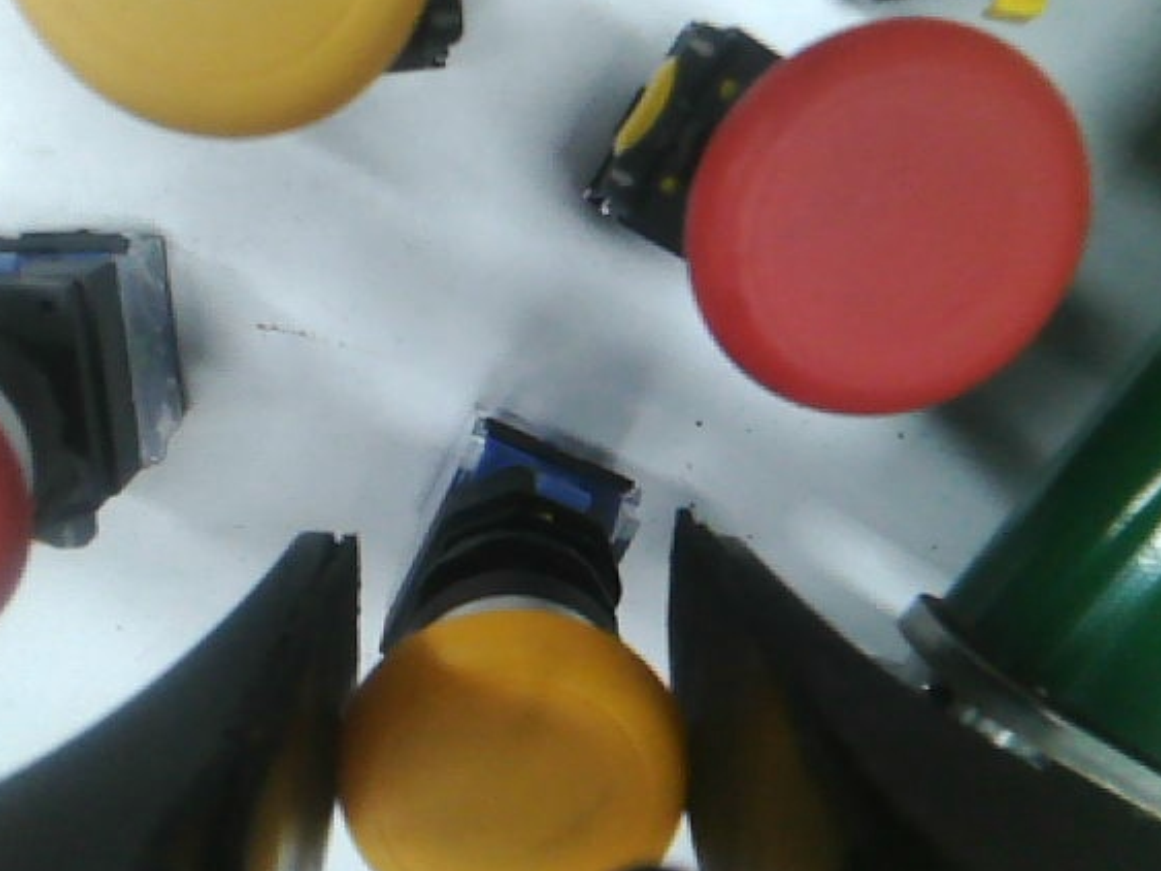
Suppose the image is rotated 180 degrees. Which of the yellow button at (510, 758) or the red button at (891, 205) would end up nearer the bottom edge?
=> the red button
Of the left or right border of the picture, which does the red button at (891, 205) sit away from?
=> left
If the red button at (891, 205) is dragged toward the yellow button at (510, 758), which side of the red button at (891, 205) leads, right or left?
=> left
